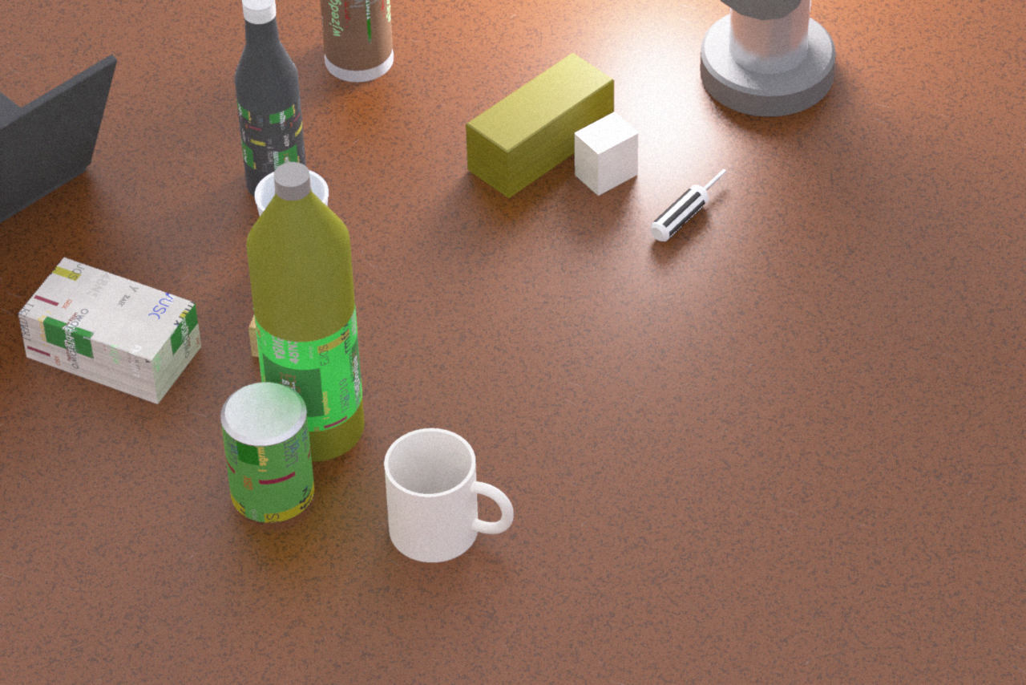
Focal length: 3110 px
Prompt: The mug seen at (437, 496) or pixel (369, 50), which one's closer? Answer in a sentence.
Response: The mug seen at (437, 496) is closer to the camera.

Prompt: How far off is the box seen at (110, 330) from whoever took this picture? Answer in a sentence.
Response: Its depth is about 2.81 m.

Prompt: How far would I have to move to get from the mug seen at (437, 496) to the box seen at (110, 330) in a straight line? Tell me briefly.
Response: Roughly 0.38 m in a straight line.

